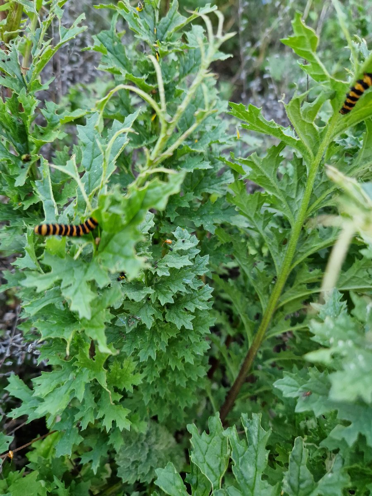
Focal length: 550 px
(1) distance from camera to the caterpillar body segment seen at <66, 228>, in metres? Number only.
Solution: 0.188
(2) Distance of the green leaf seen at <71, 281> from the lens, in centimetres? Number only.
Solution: 18.3
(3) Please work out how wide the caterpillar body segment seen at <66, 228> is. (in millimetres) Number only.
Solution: 4
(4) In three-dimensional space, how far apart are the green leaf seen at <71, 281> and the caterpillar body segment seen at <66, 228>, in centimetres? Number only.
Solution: 1.9
